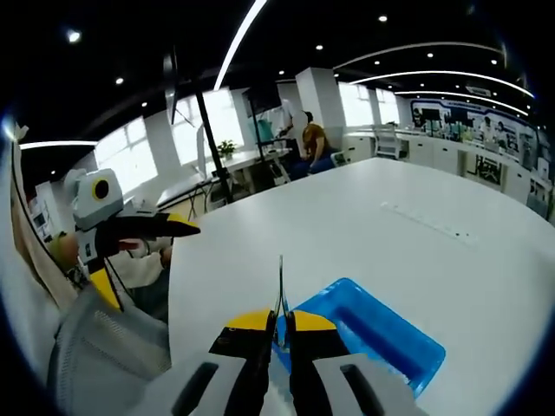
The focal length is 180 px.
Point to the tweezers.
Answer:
[282, 290]

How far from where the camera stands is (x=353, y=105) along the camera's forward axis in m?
4.046

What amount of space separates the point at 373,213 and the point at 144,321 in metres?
0.550

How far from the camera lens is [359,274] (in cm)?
27.7

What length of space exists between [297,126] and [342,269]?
2.337m

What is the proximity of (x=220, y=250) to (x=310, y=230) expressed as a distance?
22.2cm

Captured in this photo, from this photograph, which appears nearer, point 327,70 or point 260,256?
point 260,256

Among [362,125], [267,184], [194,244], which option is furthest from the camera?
[362,125]

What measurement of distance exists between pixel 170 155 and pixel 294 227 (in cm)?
403.6

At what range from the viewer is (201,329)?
0.233 m

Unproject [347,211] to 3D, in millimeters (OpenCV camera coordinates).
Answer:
(183, -29, 474)

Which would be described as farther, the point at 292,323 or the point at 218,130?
the point at 218,130

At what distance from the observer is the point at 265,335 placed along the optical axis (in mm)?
71

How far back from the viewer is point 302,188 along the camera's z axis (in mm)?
705

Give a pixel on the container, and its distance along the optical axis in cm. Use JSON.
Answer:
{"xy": [381, 337], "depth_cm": 16.4}

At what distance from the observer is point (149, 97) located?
228.2cm

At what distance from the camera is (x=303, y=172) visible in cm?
214.0

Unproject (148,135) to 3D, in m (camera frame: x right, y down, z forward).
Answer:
(-2.855, -1.879, 2.901)

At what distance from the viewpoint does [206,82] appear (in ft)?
9.213
